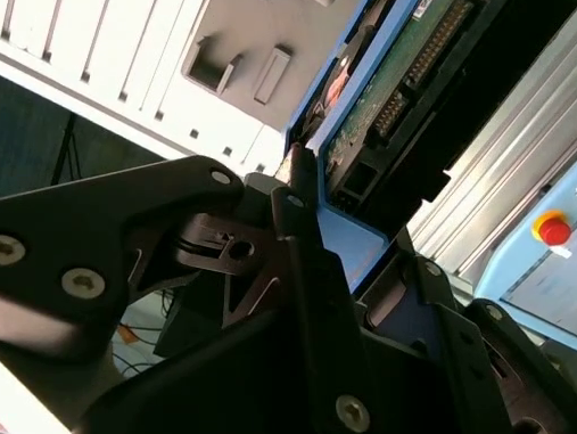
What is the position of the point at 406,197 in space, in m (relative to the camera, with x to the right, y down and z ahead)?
(0.036, -0.006, 0.136)

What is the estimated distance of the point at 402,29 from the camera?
142 millimetres

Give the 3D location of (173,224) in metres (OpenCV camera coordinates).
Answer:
(-0.026, 0.002, 0.103)

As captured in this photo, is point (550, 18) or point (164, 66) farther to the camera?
point (164, 66)

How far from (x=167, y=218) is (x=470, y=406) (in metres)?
0.070

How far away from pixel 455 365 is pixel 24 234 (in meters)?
0.082

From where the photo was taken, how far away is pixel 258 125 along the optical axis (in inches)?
18.80

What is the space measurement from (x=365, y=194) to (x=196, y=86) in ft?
1.204

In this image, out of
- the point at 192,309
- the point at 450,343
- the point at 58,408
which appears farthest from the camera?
the point at 192,309

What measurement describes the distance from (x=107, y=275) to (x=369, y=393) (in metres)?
0.047

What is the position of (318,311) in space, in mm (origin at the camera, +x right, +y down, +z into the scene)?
(6, 18, 83)

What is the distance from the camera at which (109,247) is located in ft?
0.261

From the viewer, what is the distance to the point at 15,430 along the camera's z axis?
70 millimetres

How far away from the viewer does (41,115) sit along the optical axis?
1332 mm

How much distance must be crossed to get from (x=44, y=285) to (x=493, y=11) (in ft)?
0.381

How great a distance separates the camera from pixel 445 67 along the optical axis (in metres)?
0.119

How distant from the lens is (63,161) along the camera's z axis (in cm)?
122.0

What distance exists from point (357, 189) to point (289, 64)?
12.94 inches

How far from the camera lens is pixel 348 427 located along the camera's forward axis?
6.5 centimetres

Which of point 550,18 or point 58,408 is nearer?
point 58,408

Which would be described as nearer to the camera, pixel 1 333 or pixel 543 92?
pixel 1 333

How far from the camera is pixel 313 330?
0.078m

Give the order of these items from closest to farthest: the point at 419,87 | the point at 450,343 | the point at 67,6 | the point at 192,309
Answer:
1. the point at 450,343
2. the point at 419,87
3. the point at 67,6
4. the point at 192,309
